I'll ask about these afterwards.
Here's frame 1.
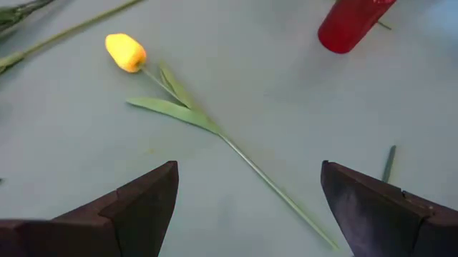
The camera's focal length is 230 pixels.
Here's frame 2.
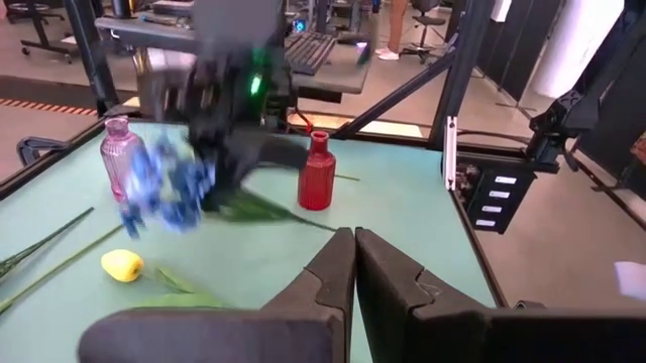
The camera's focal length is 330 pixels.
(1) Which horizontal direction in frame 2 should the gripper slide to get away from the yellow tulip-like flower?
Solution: right
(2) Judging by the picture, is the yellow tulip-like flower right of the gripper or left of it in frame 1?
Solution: left
